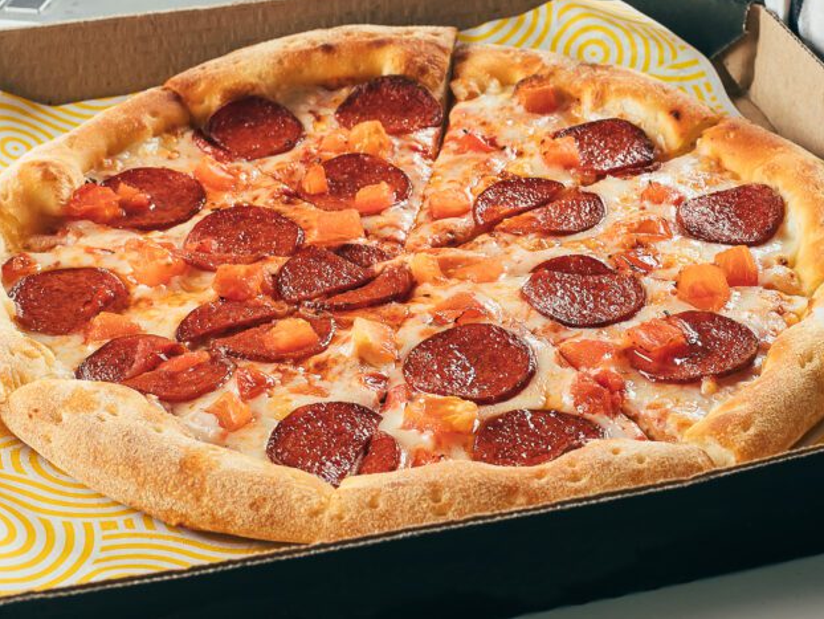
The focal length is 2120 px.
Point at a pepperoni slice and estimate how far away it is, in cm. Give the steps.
Position in the image: (701, 349)
Edge pixels: (635, 367), (755, 334)
Apparent size = sqrt((755 - 635)^2 + (367 - 334)^2) = 124 px
Physical size ≈ 4.1 cm
Distance = focal length * physical size / apparent size = 2120 * 4.1 / 124 = 70.1 cm
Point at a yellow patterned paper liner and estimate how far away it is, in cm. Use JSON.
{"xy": [32, 488], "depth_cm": 65.2}
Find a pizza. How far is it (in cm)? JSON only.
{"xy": [402, 290], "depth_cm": 74.0}
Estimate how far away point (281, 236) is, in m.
0.775
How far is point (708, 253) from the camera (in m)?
0.756
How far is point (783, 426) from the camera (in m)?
0.657
